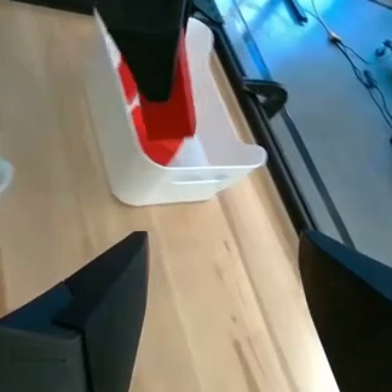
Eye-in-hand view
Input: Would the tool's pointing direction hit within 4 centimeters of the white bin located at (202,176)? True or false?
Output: False.
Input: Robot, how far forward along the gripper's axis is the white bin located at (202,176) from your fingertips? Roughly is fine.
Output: Around 23 centimeters.
